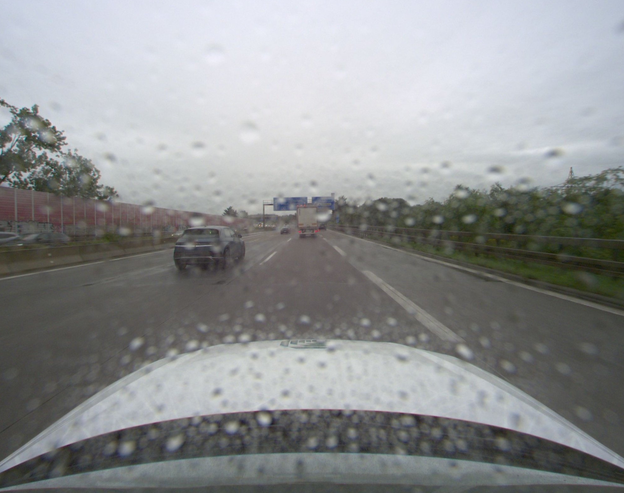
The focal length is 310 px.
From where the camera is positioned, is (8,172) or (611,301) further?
(8,172)

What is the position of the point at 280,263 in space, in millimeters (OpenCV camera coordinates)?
(-1308, 656, 12580)

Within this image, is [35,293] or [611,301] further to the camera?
[35,293]

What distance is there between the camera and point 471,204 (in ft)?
68.5

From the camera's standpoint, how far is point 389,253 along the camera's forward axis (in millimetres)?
15692

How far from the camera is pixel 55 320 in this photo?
5.21 m

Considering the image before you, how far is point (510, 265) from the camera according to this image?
31.9 ft

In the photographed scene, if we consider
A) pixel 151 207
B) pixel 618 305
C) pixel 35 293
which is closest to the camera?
pixel 618 305

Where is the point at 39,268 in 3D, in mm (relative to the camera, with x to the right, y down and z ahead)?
(-10825, 828, 11826)

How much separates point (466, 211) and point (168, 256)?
19283 mm

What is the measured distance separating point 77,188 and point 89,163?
17.0 feet

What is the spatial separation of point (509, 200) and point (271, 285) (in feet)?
105

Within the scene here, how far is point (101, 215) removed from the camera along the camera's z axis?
44328 millimetres

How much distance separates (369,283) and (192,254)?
527 cm

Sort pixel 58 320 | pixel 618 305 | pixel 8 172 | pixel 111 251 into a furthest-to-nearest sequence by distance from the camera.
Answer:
pixel 8 172 > pixel 111 251 > pixel 618 305 > pixel 58 320

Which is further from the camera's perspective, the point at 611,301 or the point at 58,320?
the point at 611,301

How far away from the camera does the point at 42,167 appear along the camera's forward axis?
37.6 meters

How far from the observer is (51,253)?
12.7 metres

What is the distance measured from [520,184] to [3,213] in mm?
52553

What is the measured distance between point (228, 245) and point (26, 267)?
7.71 metres

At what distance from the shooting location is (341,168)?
7818 cm

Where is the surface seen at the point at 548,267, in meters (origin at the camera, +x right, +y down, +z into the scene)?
(6.22, 0.53, 8.35)

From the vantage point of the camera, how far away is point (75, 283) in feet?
28.2
